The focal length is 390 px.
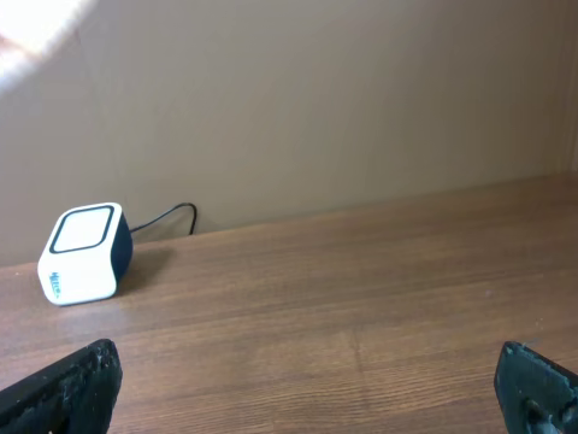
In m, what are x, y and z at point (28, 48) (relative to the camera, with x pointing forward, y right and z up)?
(0.538, -0.350, 0.226)

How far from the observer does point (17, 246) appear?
64.7 cm

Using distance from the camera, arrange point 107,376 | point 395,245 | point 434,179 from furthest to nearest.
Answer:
point 434,179
point 395,245
point 107,376

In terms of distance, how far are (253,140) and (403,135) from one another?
23.7 cm

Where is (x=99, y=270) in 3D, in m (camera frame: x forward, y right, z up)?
(0.488, -0.231, -0.066)

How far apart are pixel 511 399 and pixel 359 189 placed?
0.568 m

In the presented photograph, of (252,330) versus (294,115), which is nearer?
(252,330)

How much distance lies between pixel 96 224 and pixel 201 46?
281 millimetres

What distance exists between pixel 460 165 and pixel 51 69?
2.069 feet

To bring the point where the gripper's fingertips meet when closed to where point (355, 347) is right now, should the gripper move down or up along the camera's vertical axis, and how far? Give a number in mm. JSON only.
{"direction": "down", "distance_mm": 85}

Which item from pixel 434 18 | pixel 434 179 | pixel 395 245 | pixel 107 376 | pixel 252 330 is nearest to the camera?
pixel 107 376

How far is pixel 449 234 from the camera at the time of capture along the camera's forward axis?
514 millimetres

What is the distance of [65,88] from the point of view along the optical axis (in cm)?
55.9

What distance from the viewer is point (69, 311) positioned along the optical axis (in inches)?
19.27

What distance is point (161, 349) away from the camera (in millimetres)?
400

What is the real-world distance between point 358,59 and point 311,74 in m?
0.072

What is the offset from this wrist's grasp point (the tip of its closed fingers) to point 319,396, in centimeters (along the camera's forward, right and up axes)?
(22.0, 2.1, -11.0)

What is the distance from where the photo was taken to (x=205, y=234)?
634mm

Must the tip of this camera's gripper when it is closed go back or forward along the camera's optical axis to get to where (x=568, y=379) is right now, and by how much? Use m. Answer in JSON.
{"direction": "back", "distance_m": 0.026}

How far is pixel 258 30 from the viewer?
21.37 inches

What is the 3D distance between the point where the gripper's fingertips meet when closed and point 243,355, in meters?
0.298

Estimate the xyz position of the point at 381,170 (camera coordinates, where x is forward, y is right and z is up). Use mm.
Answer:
(632, 151, 76)

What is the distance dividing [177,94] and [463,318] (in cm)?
47.3

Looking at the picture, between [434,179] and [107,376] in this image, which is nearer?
[107,376]

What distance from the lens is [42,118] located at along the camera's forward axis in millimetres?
574

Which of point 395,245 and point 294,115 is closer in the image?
point 395,245

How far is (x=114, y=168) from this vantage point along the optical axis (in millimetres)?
607
